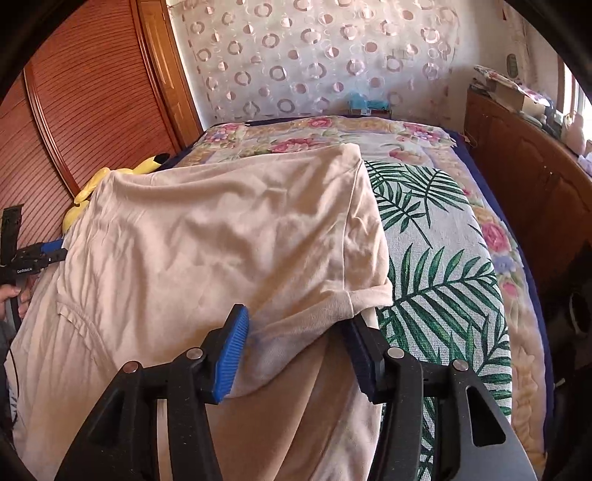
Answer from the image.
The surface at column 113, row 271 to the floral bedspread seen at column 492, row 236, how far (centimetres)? 73.9 cm
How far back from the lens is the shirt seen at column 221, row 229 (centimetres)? 17.2 cm
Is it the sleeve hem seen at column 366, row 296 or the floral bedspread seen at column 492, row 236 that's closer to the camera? the sleeve hem
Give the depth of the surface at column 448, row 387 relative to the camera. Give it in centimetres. 5.7 cm
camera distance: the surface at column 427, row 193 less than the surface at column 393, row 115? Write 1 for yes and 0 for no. 1
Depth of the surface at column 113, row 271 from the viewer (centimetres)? 17.3 cm
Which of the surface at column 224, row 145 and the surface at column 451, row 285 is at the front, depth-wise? the surface at column 451, row 285
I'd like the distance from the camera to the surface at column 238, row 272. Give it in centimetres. 14.6 cm
